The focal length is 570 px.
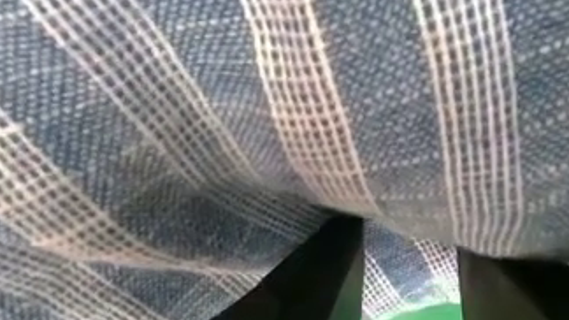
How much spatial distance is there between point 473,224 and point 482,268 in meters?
0.010

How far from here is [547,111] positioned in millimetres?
71

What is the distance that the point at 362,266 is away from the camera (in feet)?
0.318

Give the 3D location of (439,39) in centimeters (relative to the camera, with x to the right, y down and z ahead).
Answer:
(1.9, -1.5, 6.8)

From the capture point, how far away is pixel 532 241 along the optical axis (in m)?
0.082

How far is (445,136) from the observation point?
7.5 cm

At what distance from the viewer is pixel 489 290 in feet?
0.285

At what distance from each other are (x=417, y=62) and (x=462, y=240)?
32 mm

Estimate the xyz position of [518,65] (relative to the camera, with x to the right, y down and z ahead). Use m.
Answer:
(0.030, -0.012, 0.068)

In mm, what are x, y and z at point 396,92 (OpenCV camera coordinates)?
(15, -9, 74)

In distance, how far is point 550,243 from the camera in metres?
0.082

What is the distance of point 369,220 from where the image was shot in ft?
0.332

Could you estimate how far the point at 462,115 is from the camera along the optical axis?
7.3 cm

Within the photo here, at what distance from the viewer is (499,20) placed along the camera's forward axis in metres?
0.066
